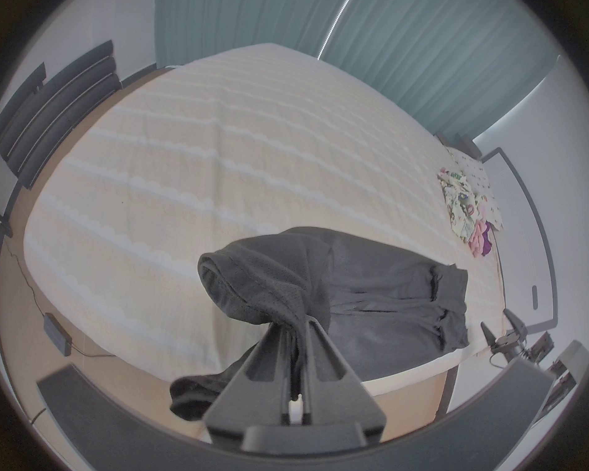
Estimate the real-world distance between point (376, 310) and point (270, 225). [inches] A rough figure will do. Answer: 7
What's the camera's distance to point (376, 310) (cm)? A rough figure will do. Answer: 17
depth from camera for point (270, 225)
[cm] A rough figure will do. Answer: 20
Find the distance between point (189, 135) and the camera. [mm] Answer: 204
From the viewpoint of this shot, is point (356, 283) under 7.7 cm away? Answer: no
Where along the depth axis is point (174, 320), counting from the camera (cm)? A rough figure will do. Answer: 13
